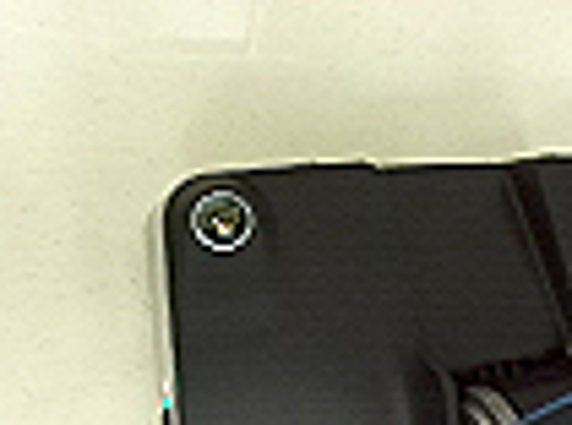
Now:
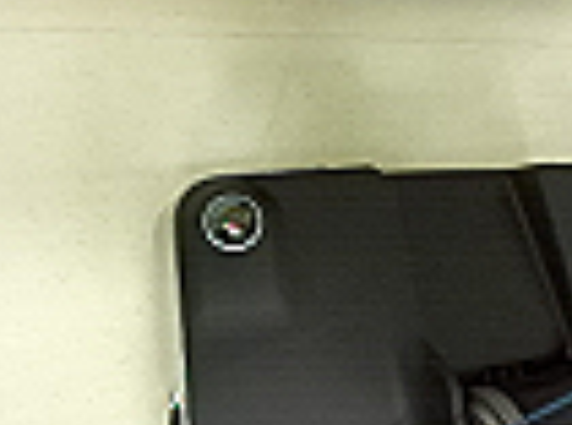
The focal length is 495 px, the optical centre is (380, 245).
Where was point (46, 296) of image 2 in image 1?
[35, 297]
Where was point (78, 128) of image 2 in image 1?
[66, 123]
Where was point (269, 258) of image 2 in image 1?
[259, 258]
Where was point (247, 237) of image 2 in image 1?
[236, 236]
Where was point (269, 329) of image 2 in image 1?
[261, 331]
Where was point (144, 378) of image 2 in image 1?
[136, 379]
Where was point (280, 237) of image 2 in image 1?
[271, 236]
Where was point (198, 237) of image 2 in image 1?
[188, 236]
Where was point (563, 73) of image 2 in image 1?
[561, 65]
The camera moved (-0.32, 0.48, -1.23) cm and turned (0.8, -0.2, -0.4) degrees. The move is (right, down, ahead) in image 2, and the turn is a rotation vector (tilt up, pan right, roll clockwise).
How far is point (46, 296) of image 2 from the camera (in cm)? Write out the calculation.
In image 1: (35, 297)
Lens distortion: small
Corrected for the turn = (35, 297) rotated by (-0.8, 0.2, 0.4) degrees = (37, 301)
Shift in x = 37 - 46 = -9 px, too small to triangulate
Depth ≈ 65.3 cm
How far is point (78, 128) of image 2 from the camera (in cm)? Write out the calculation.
In image 1: (66, 123)
Lens distortion: small
Corrected for the turn = (66, 123) rotated by (-0.8, 0.2, 0.4) degrees = (70, 128)
Shift in x = 70 - 78 = -8 px, too small to triangulate
Depth ≈ 70.4 cm
